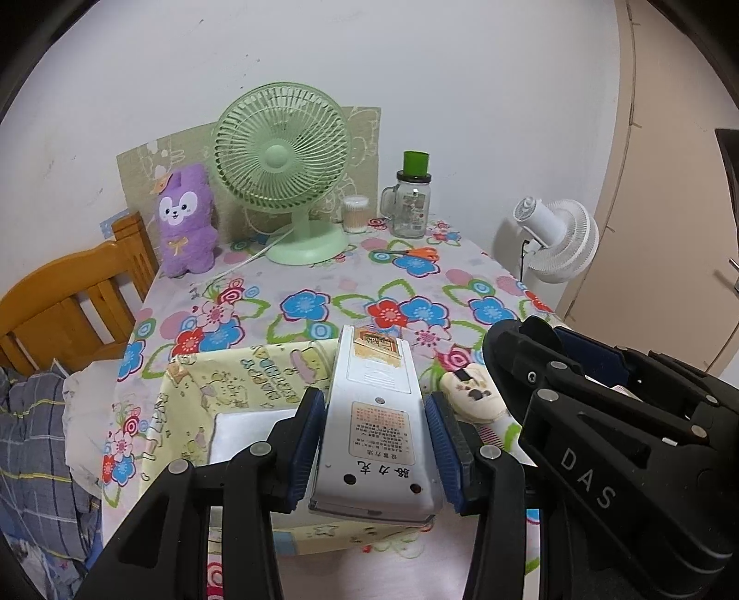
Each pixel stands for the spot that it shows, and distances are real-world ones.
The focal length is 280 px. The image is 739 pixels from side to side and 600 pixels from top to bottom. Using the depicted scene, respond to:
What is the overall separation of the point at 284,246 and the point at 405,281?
0.24 meters

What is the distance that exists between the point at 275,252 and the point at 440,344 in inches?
13.66

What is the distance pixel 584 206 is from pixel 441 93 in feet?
2.84

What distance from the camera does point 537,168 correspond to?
0.73 meters

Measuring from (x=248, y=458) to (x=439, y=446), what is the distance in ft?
0.21

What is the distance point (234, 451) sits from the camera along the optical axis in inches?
9.22

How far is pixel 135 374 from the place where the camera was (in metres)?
0.30

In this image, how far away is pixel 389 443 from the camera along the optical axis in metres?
0.10

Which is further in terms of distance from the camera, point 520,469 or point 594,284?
point 594,284

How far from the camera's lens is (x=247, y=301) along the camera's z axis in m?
0.42

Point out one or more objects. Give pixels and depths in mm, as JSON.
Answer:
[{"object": "white fan", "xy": [559, 240], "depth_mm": 684}, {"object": "green fan", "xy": [282, 171], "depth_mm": 346}, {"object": "yellow cartoon-print box", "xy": [231, 383], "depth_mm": 234}, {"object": "flowered table", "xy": [370, 286], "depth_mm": 453}]

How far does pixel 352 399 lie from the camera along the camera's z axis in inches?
4.54

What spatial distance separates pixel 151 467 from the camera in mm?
135

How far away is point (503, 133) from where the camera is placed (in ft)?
2.02

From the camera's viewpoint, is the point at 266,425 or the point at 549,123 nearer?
the point at 266,425

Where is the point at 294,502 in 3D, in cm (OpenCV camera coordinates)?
(-2.2, 5.1, 6.7)

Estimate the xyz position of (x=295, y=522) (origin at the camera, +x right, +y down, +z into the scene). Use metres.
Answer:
(-0.065, 0.170, 0.192)

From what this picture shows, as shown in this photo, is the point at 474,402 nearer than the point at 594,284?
Yes
